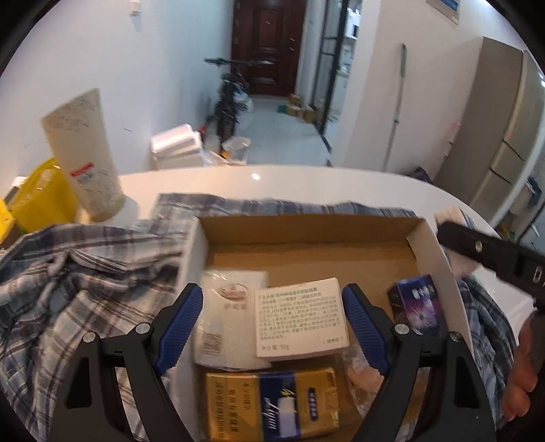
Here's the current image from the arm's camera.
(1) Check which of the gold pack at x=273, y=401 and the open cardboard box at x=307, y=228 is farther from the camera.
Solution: open cardboard box
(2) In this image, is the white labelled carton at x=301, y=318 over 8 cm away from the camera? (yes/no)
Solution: Yes.
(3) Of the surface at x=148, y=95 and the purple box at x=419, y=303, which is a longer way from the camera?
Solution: surface at x=148, y=95
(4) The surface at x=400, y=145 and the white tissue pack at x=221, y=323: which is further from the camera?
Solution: surface at x=400, y=145
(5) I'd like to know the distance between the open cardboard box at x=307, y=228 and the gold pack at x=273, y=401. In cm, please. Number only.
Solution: 14.7
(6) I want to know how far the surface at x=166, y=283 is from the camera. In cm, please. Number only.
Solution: 17.3
